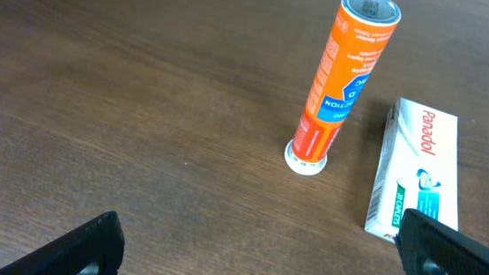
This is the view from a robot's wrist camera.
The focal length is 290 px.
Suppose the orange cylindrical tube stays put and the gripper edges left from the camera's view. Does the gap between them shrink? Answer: No
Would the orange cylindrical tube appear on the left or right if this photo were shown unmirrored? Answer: Right
